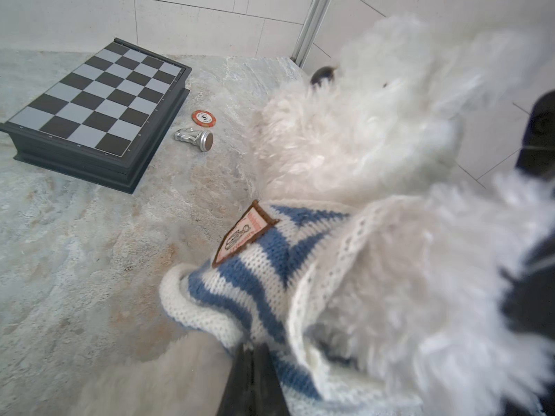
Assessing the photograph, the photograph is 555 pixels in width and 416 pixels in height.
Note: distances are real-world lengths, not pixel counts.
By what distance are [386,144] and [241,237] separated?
8.4 cm

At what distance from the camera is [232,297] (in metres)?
0.091

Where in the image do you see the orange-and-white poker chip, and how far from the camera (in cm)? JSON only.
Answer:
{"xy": [203, 119], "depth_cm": 38.9}

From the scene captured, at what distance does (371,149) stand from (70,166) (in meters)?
0.295

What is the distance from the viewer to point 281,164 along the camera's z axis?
13.8 cm

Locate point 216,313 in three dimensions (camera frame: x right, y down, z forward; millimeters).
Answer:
(-25, 40, 89)

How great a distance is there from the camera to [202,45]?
1.772 feet

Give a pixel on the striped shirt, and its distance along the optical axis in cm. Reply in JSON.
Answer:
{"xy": [254, 277], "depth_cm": 8.8}

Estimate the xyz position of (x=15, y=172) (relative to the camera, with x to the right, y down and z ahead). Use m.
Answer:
(-0.281, -0.037, 0.220)

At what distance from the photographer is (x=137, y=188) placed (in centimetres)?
26.7

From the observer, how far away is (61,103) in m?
0.250

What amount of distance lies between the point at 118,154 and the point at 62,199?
0.238ft

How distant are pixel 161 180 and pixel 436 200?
0.984 feet

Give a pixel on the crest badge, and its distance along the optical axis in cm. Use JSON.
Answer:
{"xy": [245, 232], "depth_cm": 10.4}

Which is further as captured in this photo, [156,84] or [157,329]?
[156,84]

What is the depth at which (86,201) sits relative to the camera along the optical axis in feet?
0.768

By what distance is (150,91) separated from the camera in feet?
1.058

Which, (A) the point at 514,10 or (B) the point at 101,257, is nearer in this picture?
(B) the point at 101,257

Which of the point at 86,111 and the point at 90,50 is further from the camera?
the point at 90,50

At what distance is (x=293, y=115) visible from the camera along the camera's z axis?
145mm
